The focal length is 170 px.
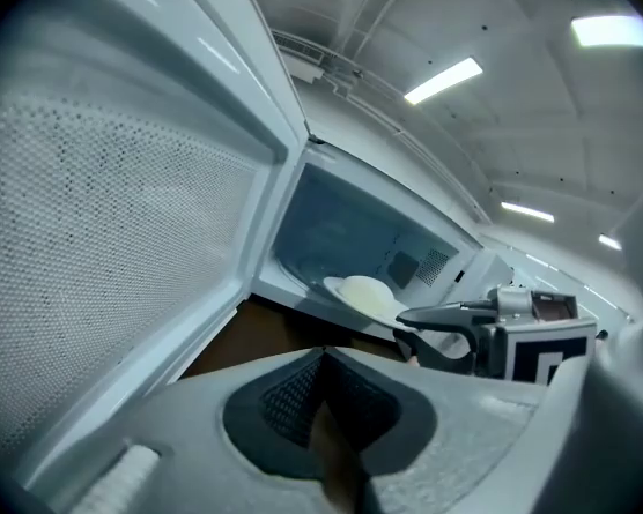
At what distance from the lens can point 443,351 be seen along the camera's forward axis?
279mm

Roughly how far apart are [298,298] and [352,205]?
32.5 centimetres

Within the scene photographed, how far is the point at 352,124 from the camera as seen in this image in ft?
9.425

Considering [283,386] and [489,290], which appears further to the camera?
[489,290]

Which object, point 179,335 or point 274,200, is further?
point 274,200

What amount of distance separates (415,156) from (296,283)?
4.107 m

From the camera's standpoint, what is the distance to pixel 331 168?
20.9cm

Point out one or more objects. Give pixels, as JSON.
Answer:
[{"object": "dish", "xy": [359, 295]}, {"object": "door", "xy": [100, 236]}]

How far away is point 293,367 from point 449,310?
0.165 m

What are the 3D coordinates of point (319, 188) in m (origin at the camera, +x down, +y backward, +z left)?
(-0.186, -0.460, 0.006)

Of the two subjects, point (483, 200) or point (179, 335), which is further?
point (483, 200)

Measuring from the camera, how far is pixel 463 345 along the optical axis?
0.275m

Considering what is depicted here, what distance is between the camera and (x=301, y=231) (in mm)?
502

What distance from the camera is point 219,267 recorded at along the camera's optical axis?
6.23 inches

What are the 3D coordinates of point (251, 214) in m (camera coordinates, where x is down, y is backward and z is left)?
(-0.044, -0.172, 0.072)

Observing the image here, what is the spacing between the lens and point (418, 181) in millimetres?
3346

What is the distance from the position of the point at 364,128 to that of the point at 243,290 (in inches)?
150.55

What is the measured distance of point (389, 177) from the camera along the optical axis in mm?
212
